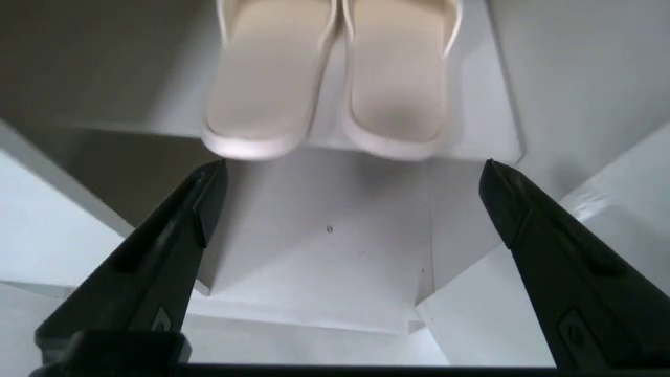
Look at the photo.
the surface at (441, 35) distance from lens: 27.6 centimetres
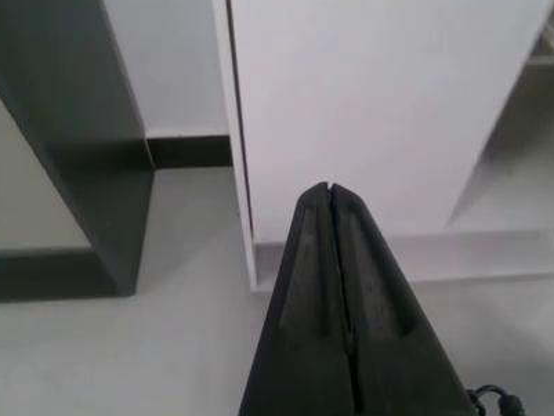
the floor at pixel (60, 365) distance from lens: 65.7 centimetres
